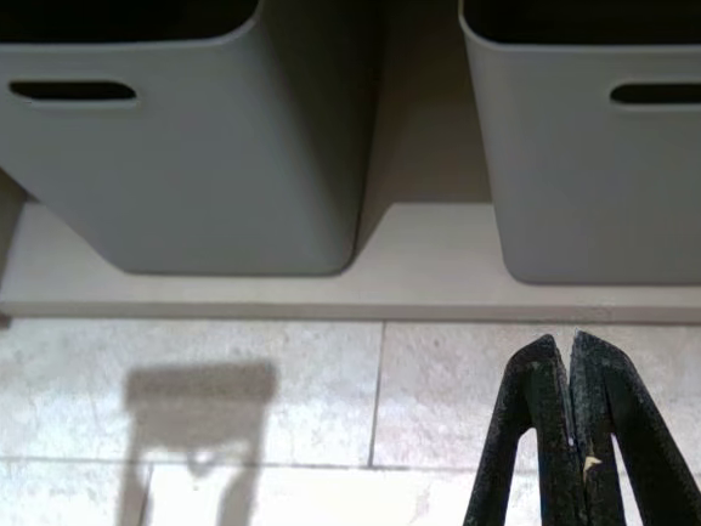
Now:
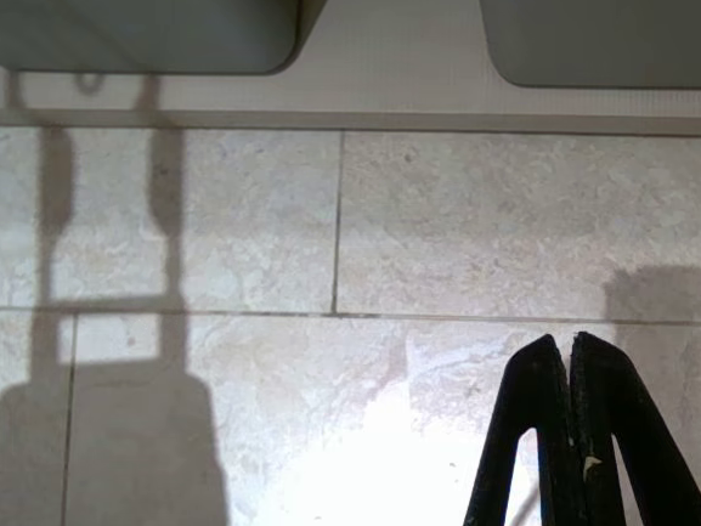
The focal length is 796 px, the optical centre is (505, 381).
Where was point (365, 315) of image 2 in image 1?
[396, 467]
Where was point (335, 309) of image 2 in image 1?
[372, 462]
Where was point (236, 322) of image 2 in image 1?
[285, 473]
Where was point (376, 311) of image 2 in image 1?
[406, 464]
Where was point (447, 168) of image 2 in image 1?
[469, 349]
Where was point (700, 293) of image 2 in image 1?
[682, 448]
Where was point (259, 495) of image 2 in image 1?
out of view
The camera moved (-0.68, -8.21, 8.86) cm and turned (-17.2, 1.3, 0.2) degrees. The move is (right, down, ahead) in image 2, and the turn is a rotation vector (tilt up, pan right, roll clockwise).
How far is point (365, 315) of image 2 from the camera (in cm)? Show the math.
Same point in image 1: (396, 467)
Lens distortion: small
Without the rotation = (396, 467) rotated by (17.2, -1.3, -0.2) degrees = (376, 226)
Parallax in y = 226 - 315 = -89 px
Pixels from centre = 226 - 381 = -155 px
Depth = (focal length * move down - pixels from centre * move ahead) / parallax = (796 * (-8.21) - (-155) * 8.86) / (-89) = (-6535.16 - (-1373.3)) / (-89) = -5161.86 / (-89) = 58.0 cm
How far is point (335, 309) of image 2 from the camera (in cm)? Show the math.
Same point in image 1: (372, 462)
Lens distortion: small
Without the rotation = (372, 462) rotated by (17.2, -1.3, -0.2) degrees = (351, 221)
Parallax in y = 221 - 309 = -88 px
Pixels from centre = 221 - 381 = -160 px
Depth = (focal length * move down - pixels from centre * move ahead) / parallax = (796 * (-8.21) - (-160) * 8.86) / (-88) = (-6535.16 - (-1417.6)) / (-88) = -5117.56 / (-88) = 58.2 cm
